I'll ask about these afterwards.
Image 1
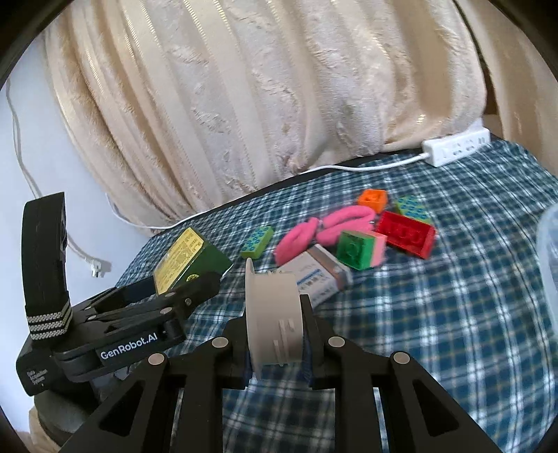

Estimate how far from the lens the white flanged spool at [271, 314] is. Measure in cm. 9 centimetres
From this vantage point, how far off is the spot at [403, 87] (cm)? 29 centimetres
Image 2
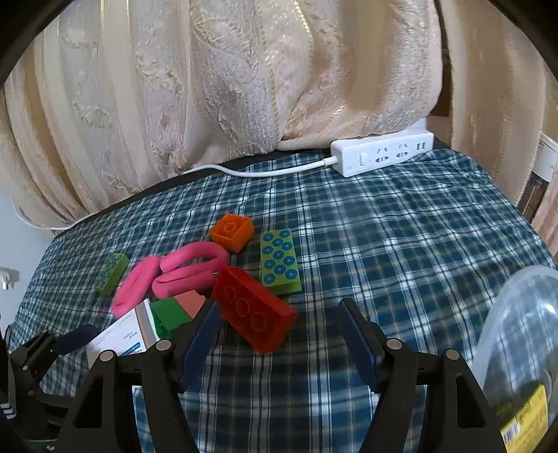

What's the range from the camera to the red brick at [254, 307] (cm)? 13 centimetres
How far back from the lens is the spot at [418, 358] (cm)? 7 centimetres
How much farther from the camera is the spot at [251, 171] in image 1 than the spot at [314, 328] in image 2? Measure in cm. 38 centimetres
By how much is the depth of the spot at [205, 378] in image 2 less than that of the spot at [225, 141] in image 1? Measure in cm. 34 centimetres
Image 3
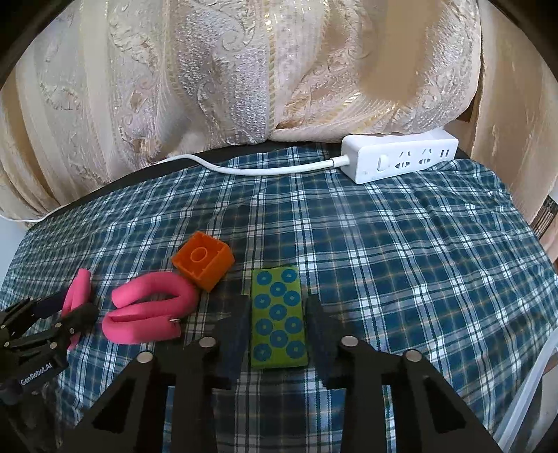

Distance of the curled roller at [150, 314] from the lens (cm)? 12 centimetres
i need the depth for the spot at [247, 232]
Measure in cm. 18 centimetres
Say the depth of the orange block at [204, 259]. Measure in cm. 14 centimetres
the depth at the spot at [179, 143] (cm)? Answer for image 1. 46 centimetres
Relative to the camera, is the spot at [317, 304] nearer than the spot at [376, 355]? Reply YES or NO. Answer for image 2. NO
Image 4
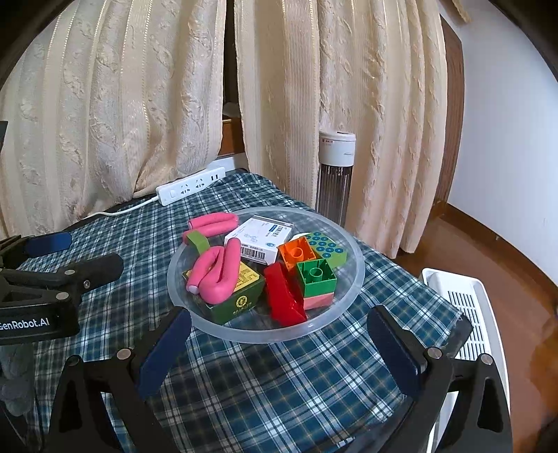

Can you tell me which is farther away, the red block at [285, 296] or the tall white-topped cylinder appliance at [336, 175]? the tall white-topped cylinder appliance
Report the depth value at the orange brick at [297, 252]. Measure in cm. 23 centimetres
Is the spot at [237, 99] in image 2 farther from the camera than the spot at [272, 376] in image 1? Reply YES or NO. YES
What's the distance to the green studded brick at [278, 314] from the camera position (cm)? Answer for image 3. 12 centimetres
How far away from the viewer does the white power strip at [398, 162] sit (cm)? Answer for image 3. 19 centimetres
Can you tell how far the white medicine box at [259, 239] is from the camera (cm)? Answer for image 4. 25 centimetres
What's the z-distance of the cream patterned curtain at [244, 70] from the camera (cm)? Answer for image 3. 15 centimetres
